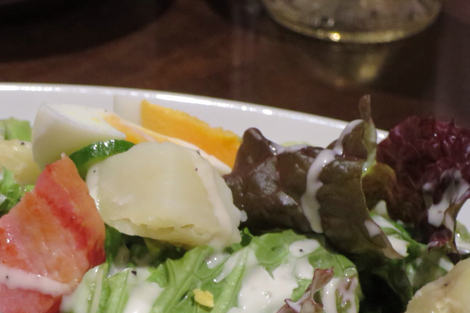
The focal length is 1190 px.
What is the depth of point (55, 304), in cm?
27.9
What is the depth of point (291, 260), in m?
0.295
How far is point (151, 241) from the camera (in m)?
0.289
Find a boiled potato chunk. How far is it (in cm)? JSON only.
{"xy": [165, 196], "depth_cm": 27.8}
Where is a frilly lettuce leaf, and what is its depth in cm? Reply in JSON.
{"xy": [180, 309], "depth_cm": 28.2}
